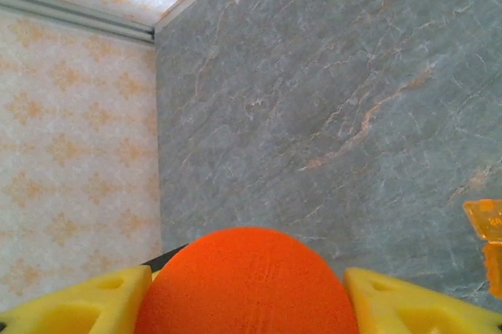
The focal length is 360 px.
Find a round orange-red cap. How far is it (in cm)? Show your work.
Position in the image: (247, 300)
Endpoints: (143, 300), (349, 300)
Apparent span = 349 − 143 = 206 px
True span ≈ 4.6 cm
Depth = focal length × true span ÷ apparent span = 360 × 4.6 ÷ 206 = 8.0 cm
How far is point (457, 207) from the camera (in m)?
0.294
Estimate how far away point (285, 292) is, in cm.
8.2
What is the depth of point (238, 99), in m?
0.519
